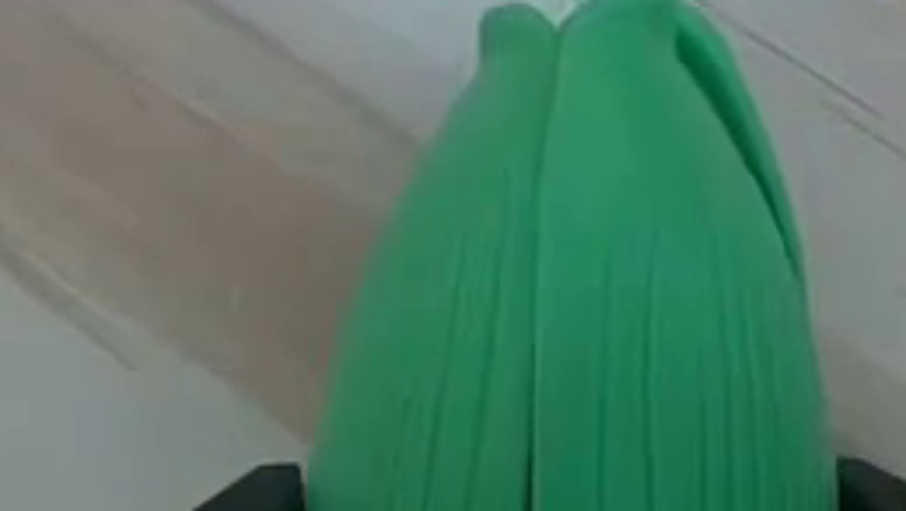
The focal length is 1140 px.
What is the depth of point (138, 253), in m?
0.131
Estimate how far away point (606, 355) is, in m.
0.084
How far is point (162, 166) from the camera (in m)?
0.131
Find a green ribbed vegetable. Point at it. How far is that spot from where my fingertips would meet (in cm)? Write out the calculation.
Where the fingertips would meet: at (565, 501), depth ≈ 10.9 cm
Green ribbed vegetable: at (575, 421), depth ≈ 8.3 cm
Forward = object depth - fingertip depth = 8.3 - 10.9 = -2.6 cm
Right of the fingertips ≈ -0.2 cm
Down from the fingertips ≈ -1.0 cm
Straight-line distance = sqrt(forward^2 + right^2 + down^2) = sqrt((-2.6)^2 + (-0.2)^2 + (-1.0)^2) = 2.8 cm
